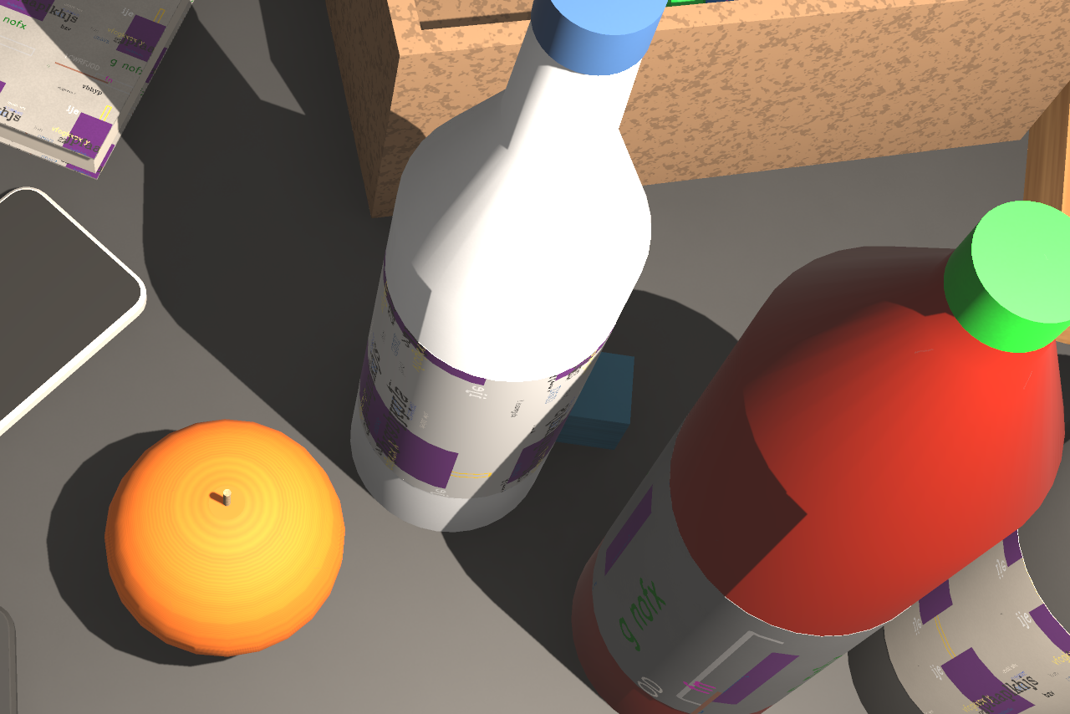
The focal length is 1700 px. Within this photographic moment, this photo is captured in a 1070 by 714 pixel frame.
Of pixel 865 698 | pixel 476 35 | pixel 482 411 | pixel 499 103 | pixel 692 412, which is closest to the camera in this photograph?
pixel 499 103

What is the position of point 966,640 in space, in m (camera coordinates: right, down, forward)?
(0.143, 0.094, 0.561)

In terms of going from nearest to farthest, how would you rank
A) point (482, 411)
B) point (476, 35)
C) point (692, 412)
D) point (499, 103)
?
point (499, 103) → point (692, 412) → point (482, 411) → point (476, 35)

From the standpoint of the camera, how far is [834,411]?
16.19 inches

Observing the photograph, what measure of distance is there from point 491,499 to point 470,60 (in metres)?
0.159

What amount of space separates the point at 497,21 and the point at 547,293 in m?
0.302

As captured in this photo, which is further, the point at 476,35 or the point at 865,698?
the point at 865,698

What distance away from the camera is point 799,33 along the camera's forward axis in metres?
0.638

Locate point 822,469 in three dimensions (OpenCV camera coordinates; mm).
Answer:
(71, 28, 418)

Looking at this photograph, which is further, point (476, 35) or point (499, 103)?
point (476, 35)

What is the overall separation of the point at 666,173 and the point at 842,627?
0.284 m

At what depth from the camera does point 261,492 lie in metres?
0.566

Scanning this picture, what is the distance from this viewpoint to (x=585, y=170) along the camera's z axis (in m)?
0.446

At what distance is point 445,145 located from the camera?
1.556 ft

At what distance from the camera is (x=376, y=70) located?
0.639 metres

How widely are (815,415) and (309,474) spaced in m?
0.224

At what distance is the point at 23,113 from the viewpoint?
26.46 inches

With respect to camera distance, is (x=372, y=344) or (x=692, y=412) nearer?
(x=692, y=412)

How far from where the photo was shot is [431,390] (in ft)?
1.760

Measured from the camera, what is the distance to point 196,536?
55.7 cm

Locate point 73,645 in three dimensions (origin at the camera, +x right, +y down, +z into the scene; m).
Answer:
(-0.166, 0.104, 0.609)

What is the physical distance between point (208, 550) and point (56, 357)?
5.14 inches

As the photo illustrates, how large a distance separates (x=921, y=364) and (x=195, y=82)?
41.0cm
